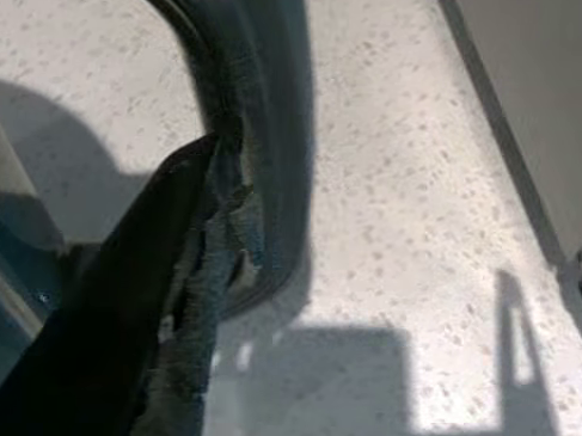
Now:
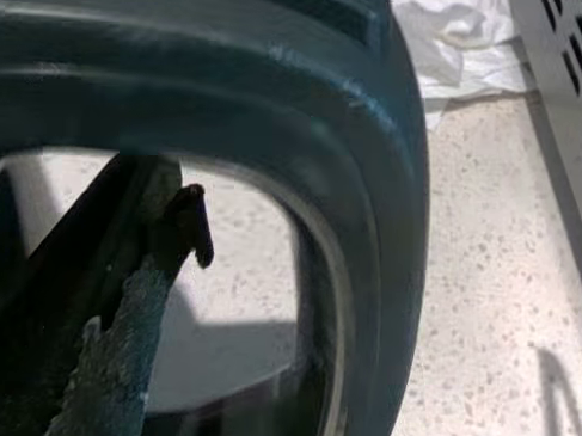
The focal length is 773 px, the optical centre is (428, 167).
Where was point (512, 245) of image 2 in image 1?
[396, 40]
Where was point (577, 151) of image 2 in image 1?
out of view
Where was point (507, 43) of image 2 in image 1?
out of view
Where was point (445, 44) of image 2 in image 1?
out of view
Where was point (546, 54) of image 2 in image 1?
out of view
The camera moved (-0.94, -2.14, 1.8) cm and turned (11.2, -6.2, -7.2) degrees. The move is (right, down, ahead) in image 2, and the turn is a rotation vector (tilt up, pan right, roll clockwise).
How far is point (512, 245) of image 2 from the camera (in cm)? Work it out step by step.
Match in image 1: (396, 40)
Lens distortion: small
Corrected for the turn = (396, 40) rotated by (-11.2, 6.2, 7.2) degrees = (486, 194)
Parallax in y = 194 − 245 = -51 px
Pixels from centre = 194 − 167 = 27 px
Depth = (focal length × move down − pixels from centre × move ahead) / parallax = (773 × (-2.14) − 27 × 1.8) / (-51) = (-1654.22 − 48.6) / (-51) = -1702.82 / (-51) = 33.4 cm
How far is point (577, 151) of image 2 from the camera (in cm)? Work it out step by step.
Match in image 1: out of view, so can't triangulate
Depth ≈ 32.1 cm
